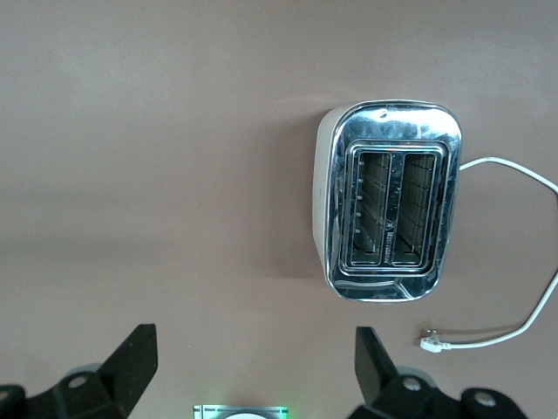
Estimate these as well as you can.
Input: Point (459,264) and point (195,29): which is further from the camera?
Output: Point (459,264).
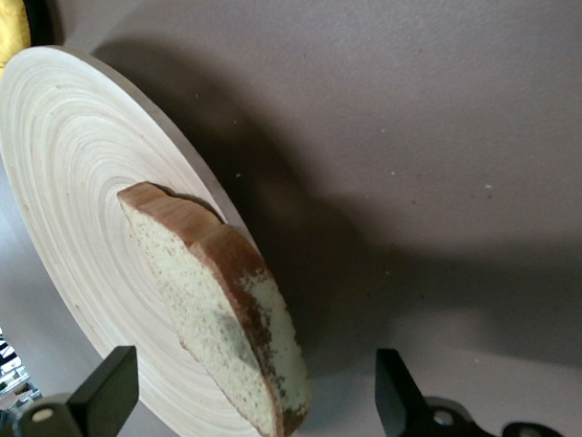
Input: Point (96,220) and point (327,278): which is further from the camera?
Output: Point (96,220).
